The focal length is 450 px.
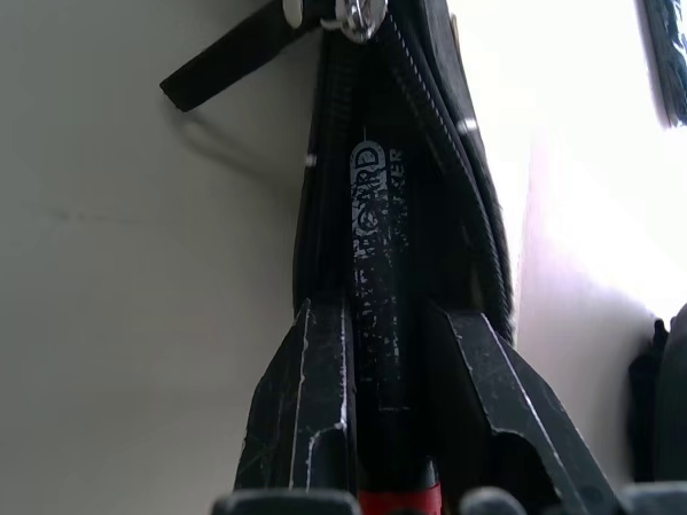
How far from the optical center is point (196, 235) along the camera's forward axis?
13.3cm

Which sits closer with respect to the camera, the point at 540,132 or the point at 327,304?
the point at 327,304

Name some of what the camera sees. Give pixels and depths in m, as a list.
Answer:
- red marker (376,243): 0.093 m

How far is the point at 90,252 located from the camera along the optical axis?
11.6 centimetres

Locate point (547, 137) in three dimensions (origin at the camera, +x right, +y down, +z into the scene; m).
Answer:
(0.117, -0.069, 0.258)

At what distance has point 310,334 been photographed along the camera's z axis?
0.074 metres

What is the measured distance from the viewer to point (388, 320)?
0.283ft

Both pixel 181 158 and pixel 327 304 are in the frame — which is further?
pixel 181 158

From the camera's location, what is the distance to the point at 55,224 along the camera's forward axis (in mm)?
111

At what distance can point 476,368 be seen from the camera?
0.216 ft

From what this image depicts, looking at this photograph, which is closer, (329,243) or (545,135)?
(329,243)

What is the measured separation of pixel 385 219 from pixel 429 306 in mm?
20

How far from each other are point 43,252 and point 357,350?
0.081 m

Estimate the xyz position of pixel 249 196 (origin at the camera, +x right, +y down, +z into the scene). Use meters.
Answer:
(-0.030, -0.019, 0.143)

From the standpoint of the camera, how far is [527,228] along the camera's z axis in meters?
0.237

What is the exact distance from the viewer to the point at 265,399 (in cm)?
6.3

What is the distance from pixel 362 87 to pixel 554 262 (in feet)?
0.650

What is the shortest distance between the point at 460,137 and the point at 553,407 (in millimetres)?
53
